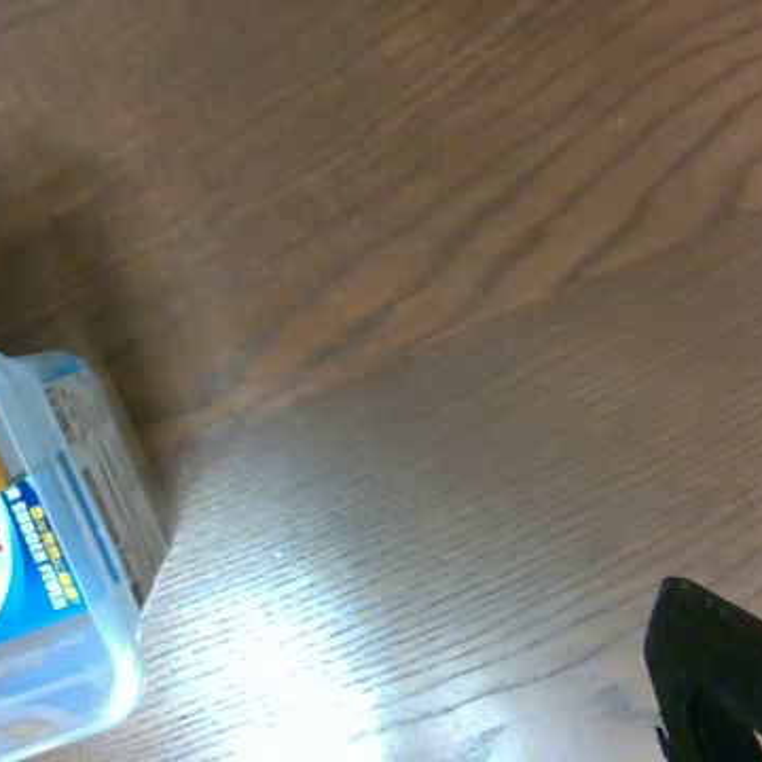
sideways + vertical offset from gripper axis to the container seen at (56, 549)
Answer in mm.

left 92, down 89

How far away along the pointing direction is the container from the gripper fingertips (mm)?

128

